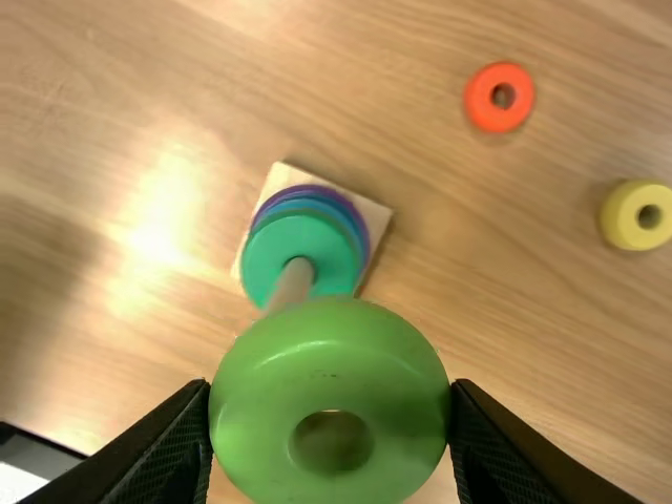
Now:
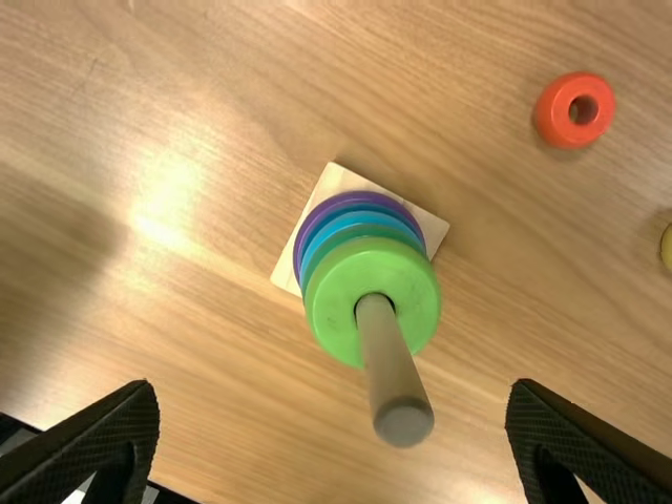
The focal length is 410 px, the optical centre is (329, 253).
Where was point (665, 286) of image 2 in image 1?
[607, 256]
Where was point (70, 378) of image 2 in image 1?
[56, 381]
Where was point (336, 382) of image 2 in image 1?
hidden
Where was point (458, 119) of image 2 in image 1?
[393, 113]
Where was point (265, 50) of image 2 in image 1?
[211, 66]
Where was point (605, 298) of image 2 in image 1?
[552, 272]
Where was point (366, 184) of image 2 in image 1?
[311, 179]
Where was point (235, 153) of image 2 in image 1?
[192, 160]
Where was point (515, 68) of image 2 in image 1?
[440, 64]
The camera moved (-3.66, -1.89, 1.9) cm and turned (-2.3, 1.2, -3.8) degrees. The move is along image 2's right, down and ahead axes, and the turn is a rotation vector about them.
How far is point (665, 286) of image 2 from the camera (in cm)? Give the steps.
Same point in image 1: (607, 256)
Lens distortion: small
Without the rotation = (607, 256) rotated by (2.3, -1.2, 3.8) degrees = (594, 258)
Shift in x = 594 - 665 = -71 px
Pixels from centre = 594 - 329 = 265 px
Depth = (focal length * move right - pixels from centre * move ahead) / shift = (410 * (-3.66) - 265 * 1.9) / (-71) = (-1500.6 - 503.5) / (-71) = -2004.1 / (-71) = 28.2 cm
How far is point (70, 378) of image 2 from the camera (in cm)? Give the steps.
Same point in image 1: (56, 381)
Lens distortion: small
Without the rotation = (56, 381) rotated by (2.3, -1.2, 3.8) degrees = (39, 346)
Shift in y = 346 - 378 = -32 px
Pixels from centre = 346 - 253 = 93 px
Depth = (focal length * move down - pixels from centre * move ahead) / shift = (410 * (-1.89) - 93 * 1.9) / (-32) = (-774.9 - 176.7) / (-32) = -951.6 / (-32) = 29.7 cm
